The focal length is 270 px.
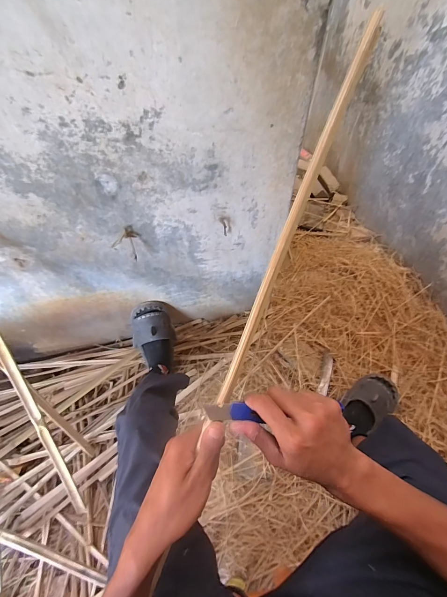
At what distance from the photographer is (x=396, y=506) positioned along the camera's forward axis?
27.8 cm

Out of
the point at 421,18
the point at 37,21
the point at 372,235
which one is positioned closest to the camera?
the point at 37,21

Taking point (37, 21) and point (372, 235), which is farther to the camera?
point (372, 235)

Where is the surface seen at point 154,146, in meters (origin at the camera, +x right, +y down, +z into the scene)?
(-0.134, -0.299, 0.550)

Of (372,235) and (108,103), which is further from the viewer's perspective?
(372,235)

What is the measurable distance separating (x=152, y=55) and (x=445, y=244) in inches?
44.37

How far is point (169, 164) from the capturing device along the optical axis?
58.6 cm

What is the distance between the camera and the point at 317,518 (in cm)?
73.6

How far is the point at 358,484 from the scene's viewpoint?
283mm

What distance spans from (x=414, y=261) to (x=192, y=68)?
1.155m

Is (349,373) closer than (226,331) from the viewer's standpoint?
Yes

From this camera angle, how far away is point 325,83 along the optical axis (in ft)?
5.084

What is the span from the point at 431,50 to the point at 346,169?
562 millimetres

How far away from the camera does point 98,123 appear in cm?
50.2

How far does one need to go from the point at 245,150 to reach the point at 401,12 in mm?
1082

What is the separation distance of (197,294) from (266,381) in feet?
1.296

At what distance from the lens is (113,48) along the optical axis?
1.410 feet

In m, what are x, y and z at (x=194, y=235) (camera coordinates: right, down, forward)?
(-0.076, -0.172, 0.748)

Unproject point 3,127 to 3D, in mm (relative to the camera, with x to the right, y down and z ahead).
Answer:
(-368, -286, 481)

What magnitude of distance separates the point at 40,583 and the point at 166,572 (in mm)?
531

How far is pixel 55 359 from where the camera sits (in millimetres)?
1025

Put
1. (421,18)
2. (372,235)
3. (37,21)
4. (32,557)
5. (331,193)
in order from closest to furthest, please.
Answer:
(37,21)
(32,557)
(421,18)
(372,235)
(331,193)

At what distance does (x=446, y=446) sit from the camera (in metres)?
0.747
